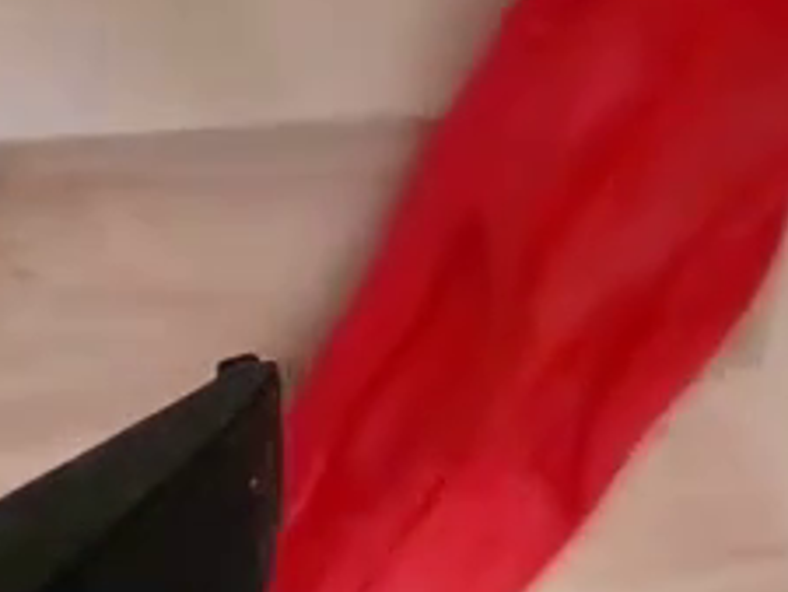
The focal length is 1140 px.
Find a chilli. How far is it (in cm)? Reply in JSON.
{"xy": [593, 239], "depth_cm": 10.9}
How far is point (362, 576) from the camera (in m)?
0.126
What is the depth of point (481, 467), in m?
0.122
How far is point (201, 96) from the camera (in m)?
0.122
